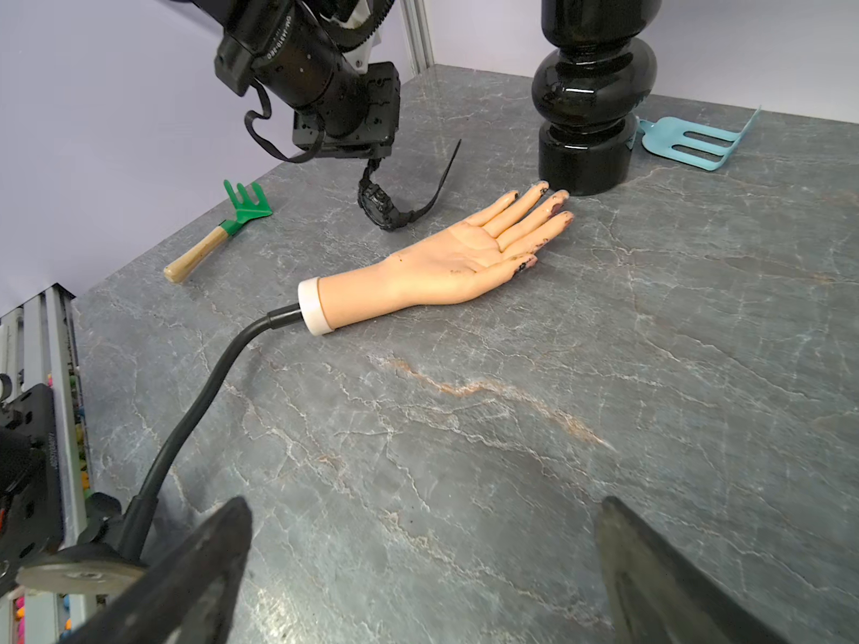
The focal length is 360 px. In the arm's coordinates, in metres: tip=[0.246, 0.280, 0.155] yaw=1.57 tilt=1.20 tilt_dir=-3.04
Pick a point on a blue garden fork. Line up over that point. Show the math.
Blue garden fork: pixel (694, 143)
Where the gripper would land: (484, 594)
Gap right in the picture ≈ 0.254 m
Gap up in the picture ≈ 0.347 m
Picture right, in the arm's axes = (cos(yaw), sin(yaw)) = (cos(1.57), sin(1.57)) = (0.001, 1.000)
Picture up, in the arm's axes = (-sin(yaw), cos(yaw)) = (-1.000, 0.001)
Move = gap right * picture right + gap up * picture up = 0.254 * (0.001, 1.000) + 0.347 * (-1.000, 0.001) = (-0.347, 0.254) m
New position = tip + move = (0.246, 0.280) + (-0.347, 0.254) = (-0.101, 0.534) m
Distance to move = sqrt((-0.347)^2 + 0.254^2) = 0.430 m
Lined up before moving (within 0.02 m)? 0.430 >= 0.02, so no
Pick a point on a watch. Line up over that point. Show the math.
Watch: pixel (381, 207)
Where the gripper would land: (484, 594)
Gap right in the picture ≈ -0.066 m
Gap up in the picture ≈ 0.298 m
Picture right, in the arm's axes = (cos(yaw), sin(yaw)) = (cos(1.57), sin(1.57)) = (0.001, 1.000)
Picture up, in the arm's axes = (-sin(yaw), cos(yaw)) = (-1.000, 0.001)
Move = gap right * picture right + gap up * picture up = -0.066 * (0.001, 1.000) + 0.298 * (-1.000, 0.001) = (-0.298, -0.066) m
New position = tip + move = (0.246, 0.280) + (-0.298, -0.066) = (-0.052, 0.214) m
Distance to move = sqrt((-0.298)^2 + (-0.066)^2) = 0.305 m
Lined up before moving (within 0.02 m)? 0.305 >= 0.02, so no
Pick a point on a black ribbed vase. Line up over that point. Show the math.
Black ribbed vase: pixel (587, 111)
Where the gripper would land: (484, 594)
Gap right in the picture ≈ 0.134 m
Gap up in the picture ≈ 0.308 m
Picture right, in the arm's axes = (cos(yaw), sin(yaw)) = (cos(1.57), sin(1.57)) = (0.001, 1.000)
Picture up, in the arm's axes = (-sin(yaw), cos(yaw)) = (-1.000, 0.001)
Move = gap right * picture right + gap up * picture up = 0.134 * (0.001, 1.000) + 0.308 * (-1.000, 0.001) = (-0.308, 0.134) m
New position = tip + move = (0.246, 0.280) + (-0.308, 0.134) = (-0.062, 0.414) m
Distance to move = sqrt((-0.308)^2 + 0.134^2) = 0.336 m
Lined up before moving (within 0.02 m)? 0.336 >= 0.02, so no
